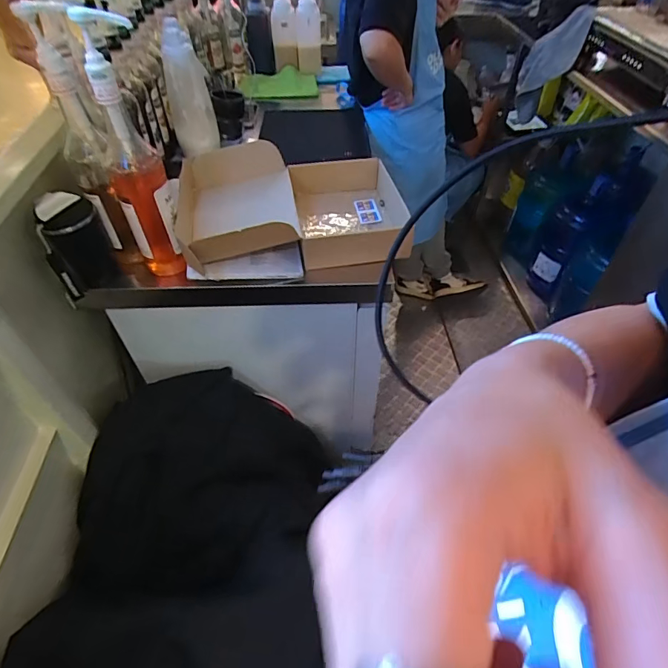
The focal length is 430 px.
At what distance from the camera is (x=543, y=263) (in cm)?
178.5

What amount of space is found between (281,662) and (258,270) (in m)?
0.592

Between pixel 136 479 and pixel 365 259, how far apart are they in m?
0.599

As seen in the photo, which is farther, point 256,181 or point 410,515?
point 256,181

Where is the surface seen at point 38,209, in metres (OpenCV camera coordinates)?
(-0.461, -0.194, 0.667)

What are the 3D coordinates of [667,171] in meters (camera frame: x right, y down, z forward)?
(0.846, -0.411, 1.086)

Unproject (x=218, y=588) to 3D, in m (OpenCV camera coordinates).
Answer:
(-0.167, 0.368, 0.619)

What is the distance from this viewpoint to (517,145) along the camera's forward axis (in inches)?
81.37

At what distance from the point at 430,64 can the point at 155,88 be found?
2.351 feet

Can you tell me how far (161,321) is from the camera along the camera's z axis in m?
0.835

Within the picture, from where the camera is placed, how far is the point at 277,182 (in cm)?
90.5

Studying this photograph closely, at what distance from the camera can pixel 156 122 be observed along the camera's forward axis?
3.128ft

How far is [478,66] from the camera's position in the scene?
213.4 centimetres

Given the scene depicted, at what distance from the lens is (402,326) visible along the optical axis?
6.076 ft

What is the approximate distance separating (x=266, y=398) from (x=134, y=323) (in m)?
0.355

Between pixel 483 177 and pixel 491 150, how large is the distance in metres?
0.130

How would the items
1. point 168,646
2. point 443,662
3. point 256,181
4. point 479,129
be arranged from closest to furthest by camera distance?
1. point 443,662
2. point 168,646
3. point 256,181
4. point 479,129

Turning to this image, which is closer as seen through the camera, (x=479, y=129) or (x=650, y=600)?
(x=650, y=600)

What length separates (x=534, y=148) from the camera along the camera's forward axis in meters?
2.082

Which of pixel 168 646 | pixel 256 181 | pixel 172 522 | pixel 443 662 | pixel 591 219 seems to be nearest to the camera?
pixel 443 662

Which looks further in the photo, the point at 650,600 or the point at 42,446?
the point at 42,446

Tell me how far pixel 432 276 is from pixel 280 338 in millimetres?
1113

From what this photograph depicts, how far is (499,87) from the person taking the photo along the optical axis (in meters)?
2.195
